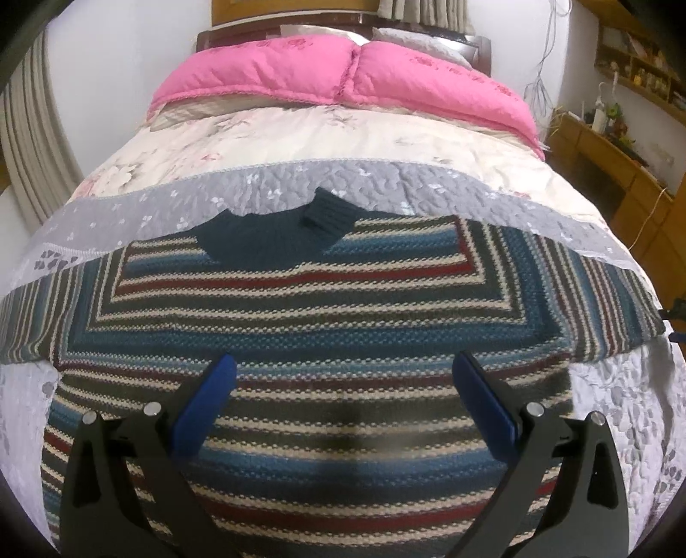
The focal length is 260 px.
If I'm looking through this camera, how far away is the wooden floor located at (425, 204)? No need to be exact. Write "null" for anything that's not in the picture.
null
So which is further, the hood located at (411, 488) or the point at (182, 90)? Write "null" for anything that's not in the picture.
null
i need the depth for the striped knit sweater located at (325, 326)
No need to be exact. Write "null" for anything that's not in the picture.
21 cm
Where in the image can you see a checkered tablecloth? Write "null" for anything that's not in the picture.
null
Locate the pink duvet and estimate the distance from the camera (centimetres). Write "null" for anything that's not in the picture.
(343, 72), 60 cm
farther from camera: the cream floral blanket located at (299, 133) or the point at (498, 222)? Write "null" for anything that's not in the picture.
the cream floral blanket located at (299, 133)
